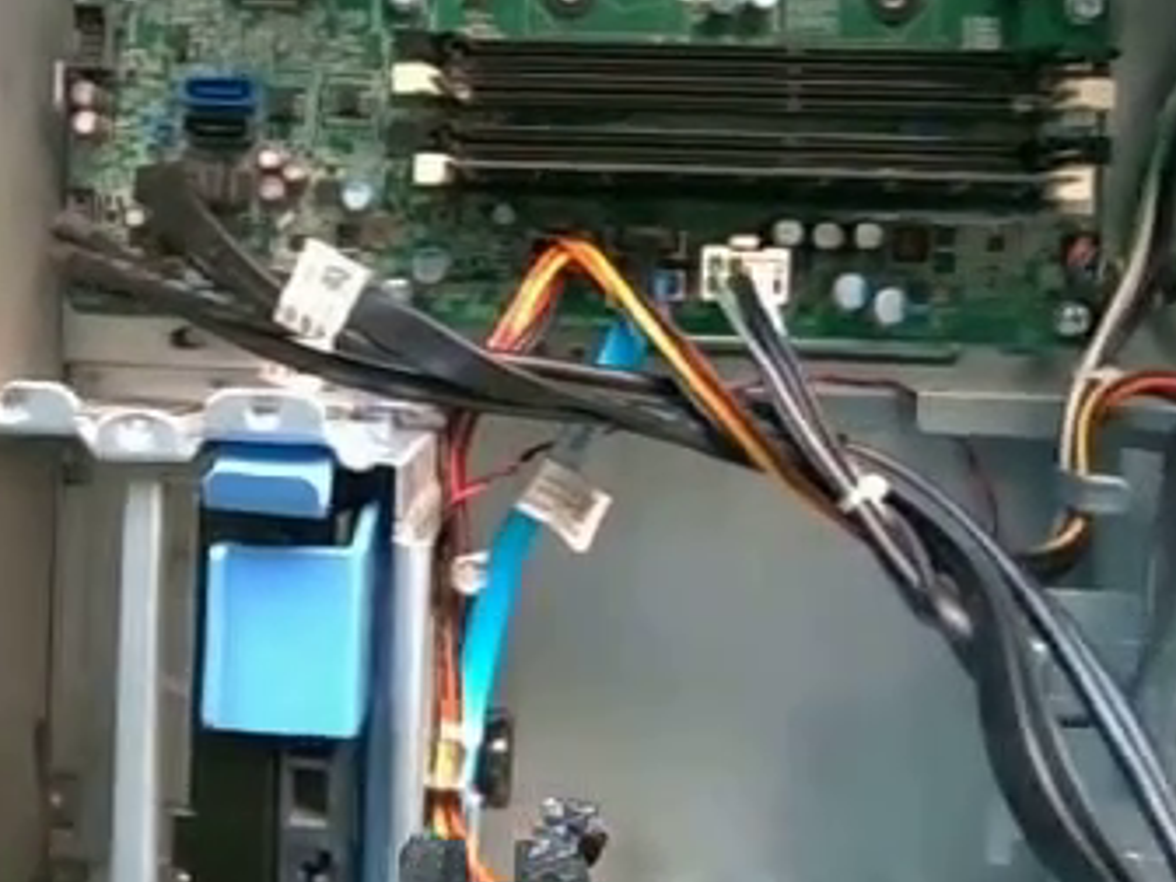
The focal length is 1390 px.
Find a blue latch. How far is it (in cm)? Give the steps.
Position in the image: (288, 607)
Edge pixels: (281, 736), (293, 548)
Apparent span = sqrt((293 - 281)**2 + (736 - 548)**2) = 188 px
Actual span ~ 2.6 cm
Distance from the camera = focal length * actual span / apparent span = 1390 * 2.6 / 188 = 19.2 cm
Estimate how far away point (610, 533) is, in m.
0.35
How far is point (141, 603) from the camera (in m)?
0.20
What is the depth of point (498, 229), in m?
0.33
